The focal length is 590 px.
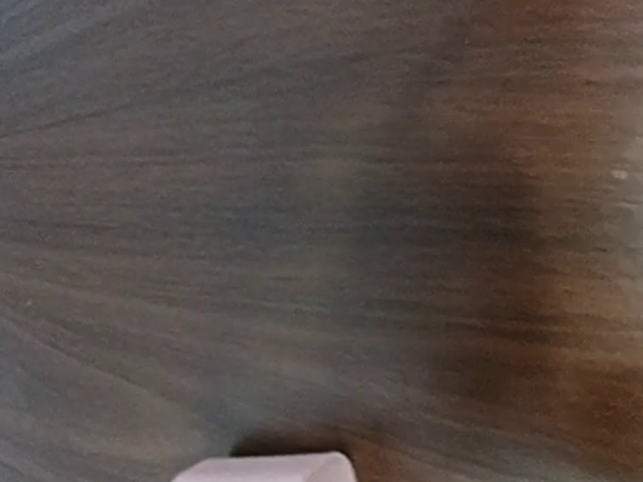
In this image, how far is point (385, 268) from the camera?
135mm

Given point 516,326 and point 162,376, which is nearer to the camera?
point 516,326

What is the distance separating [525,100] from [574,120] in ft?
0.038

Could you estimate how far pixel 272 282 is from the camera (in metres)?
0.151

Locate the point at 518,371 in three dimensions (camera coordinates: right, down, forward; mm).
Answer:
(43, 29, 121)

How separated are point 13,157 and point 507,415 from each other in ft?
0.648

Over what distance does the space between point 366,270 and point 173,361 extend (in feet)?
0.229

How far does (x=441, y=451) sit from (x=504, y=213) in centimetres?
5.8

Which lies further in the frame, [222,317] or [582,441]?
[222,317]

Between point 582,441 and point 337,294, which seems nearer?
point 582,441

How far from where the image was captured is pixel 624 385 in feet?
0.360

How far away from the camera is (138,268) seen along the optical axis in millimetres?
174

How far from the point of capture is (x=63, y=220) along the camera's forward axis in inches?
7.56

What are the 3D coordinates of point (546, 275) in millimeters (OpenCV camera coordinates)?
(48, 7, 118)

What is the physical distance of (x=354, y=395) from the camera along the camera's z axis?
14.1cm

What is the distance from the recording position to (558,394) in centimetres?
11.7

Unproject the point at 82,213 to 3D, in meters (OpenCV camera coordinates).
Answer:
(-0.080, -0.010, 0.187)

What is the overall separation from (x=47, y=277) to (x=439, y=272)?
144 mm

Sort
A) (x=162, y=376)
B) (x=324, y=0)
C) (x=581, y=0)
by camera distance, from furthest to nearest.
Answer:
(x=162, y=376) → (x=324, y=0) → (x=581, y=0)

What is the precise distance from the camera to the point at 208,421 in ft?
0.540

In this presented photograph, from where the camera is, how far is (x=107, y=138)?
7.06 inches

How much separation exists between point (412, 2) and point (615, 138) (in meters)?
0.056

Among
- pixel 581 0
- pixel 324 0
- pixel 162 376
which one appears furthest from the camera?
pixel 162 376
